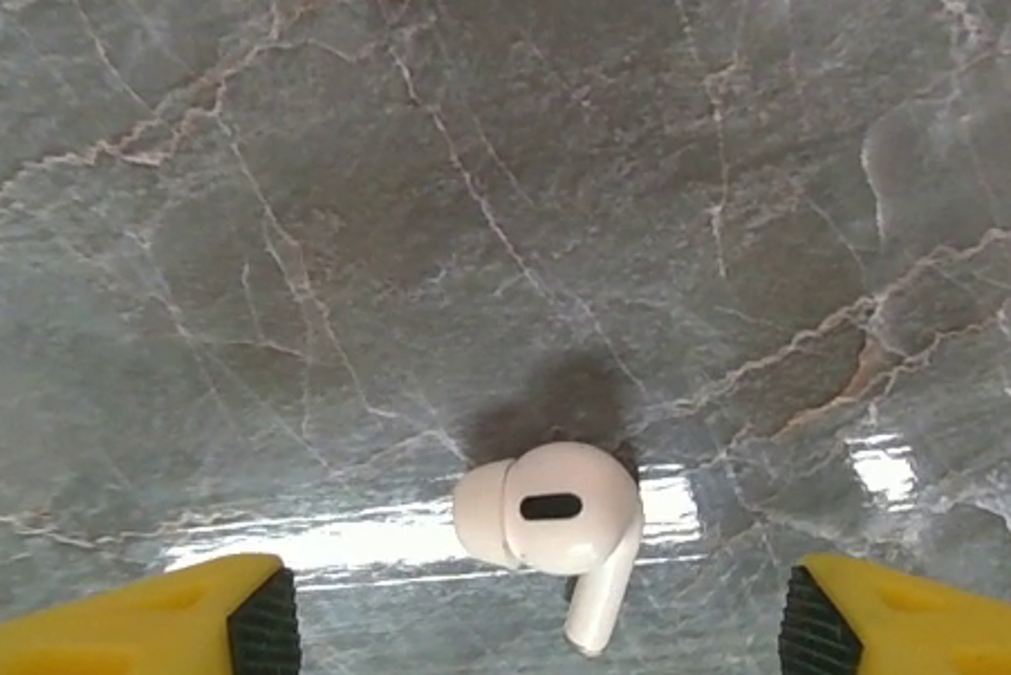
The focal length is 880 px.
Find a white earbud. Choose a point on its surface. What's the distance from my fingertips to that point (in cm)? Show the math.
Where the fingertips would meet: pixel (539, 593), depth ≈ 9.3 cm
White earbud: pixel (559, 512), depth ≈ 9.8 cm
Forward = object depth - fingertip depth = 9.8 - 9.3 = 0.5 cm
Right of the fingertips ≈ 0.2 cm
Down from the fingertips ≈ -0.7 cm
Total distance = sqrt(forward^2 + right^2 + down^2) = sqrt(0.5^2 + 0.2^2 + (-0.7)^2) = 0.9 cm
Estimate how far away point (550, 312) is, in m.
0.105
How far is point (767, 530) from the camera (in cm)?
11.5
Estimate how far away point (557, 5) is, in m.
0.092
